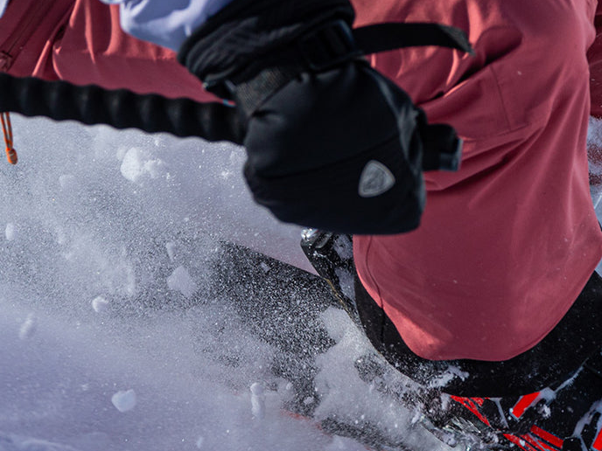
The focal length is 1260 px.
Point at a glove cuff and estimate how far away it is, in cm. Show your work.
Pixel: (274, 31)
Opposite edges: (185, 65), (349, 1)
Span in the image = √((349 - 185)² + (65 - 1)²) = 176 px
Actual span ≈ 11.3 cm
Distance = focal length × actual span / span in the image = 1260 × 11.3 / 176 = 80.9 cm
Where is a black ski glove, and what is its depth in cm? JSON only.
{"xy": [322, 107], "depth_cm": 79.5}
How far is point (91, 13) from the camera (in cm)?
99.6
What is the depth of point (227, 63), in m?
0.806
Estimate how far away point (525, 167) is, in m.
0.966
